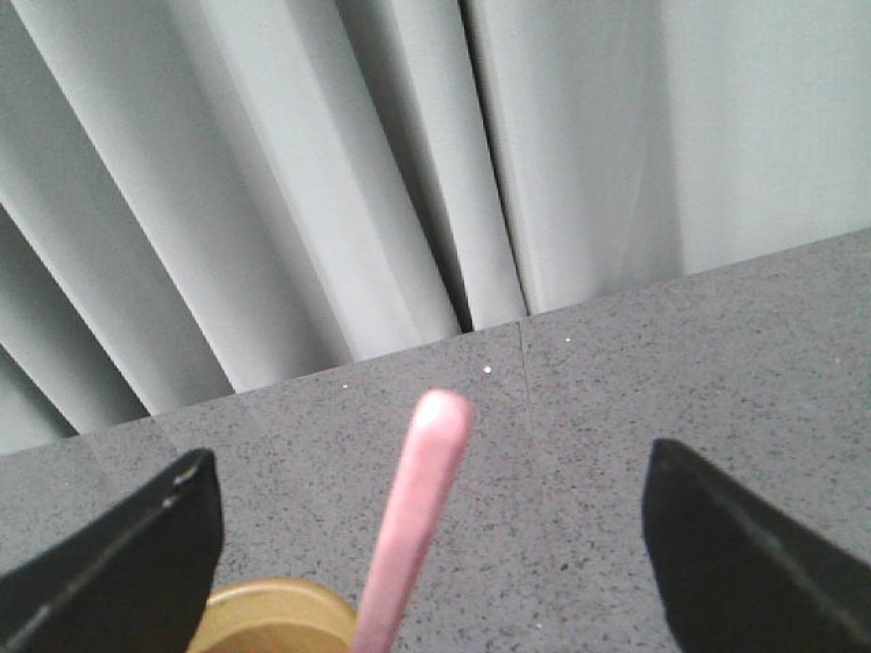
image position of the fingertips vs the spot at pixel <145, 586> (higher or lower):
Higher
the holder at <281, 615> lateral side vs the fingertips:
Left
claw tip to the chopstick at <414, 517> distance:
3.0 cm
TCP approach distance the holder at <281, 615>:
4.0 cm
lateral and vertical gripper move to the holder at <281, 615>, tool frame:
Left by 4.3 cm, down by 6.7 cm
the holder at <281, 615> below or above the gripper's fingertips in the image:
Below
